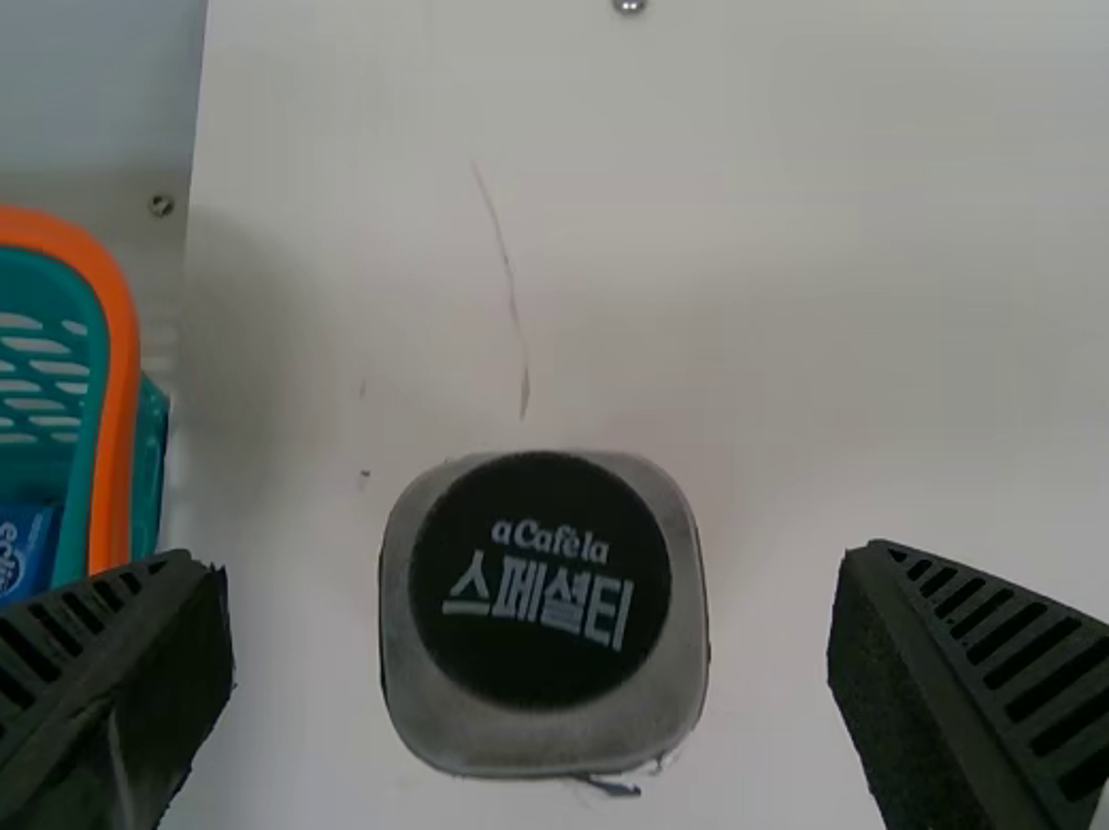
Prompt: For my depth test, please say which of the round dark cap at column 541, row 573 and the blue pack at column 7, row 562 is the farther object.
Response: blue pack

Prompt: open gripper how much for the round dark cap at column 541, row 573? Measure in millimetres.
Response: 38

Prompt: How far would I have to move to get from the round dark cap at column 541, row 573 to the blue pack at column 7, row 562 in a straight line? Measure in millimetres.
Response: 385

